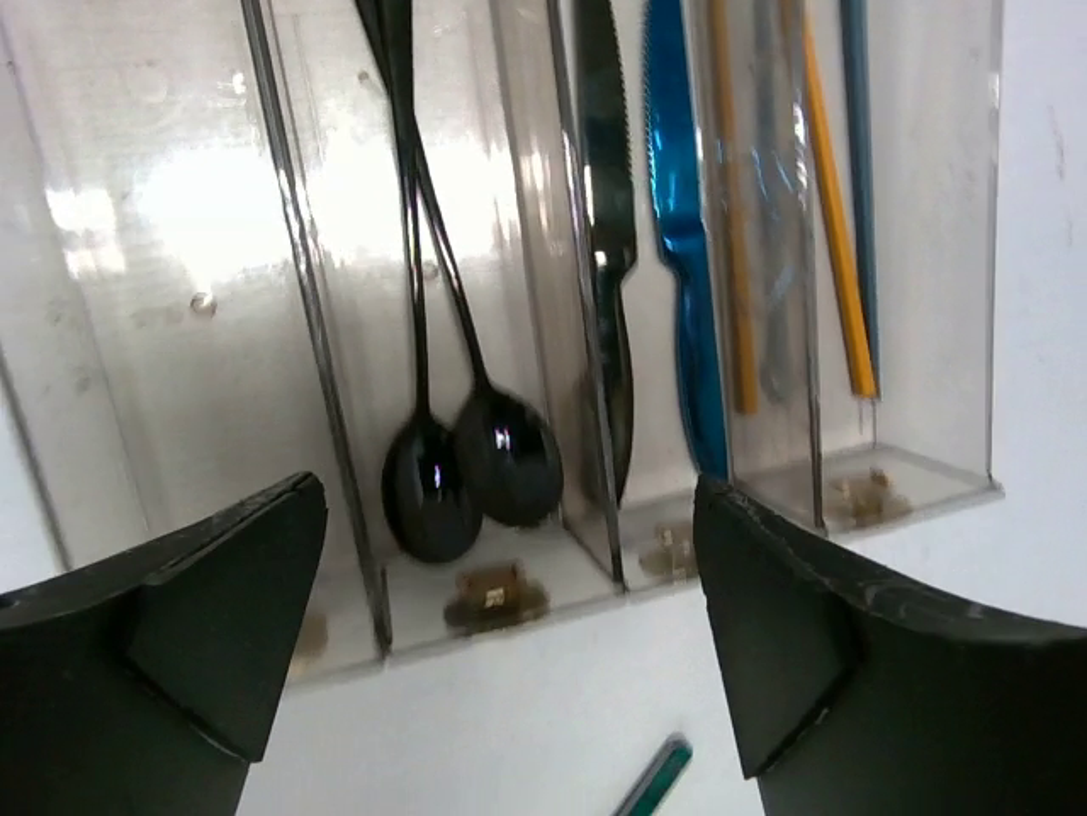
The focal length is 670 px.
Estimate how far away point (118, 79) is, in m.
0.208
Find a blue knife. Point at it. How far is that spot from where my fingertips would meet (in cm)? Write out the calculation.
Where the fingertips would meet: at (506, 489), depth ≈ 14.9 cm
Blue knife: at (670, 119), depth ≈ 25.6 cm
Forward = object depth - fingertip depth = 25.6 - 14.9 = 10.7 cm
Right of the fingertips ≈ 5.9 cm
Down from the fingertips ≈ -13.0 cm
Straight-line distance = sqrt(forward^2 + right^2 + down^2) = sqrt(10.7^2 + 5.9^2 + (-13.0)^2) = 17.8 cm
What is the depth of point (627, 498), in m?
0.285
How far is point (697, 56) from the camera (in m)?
0.255
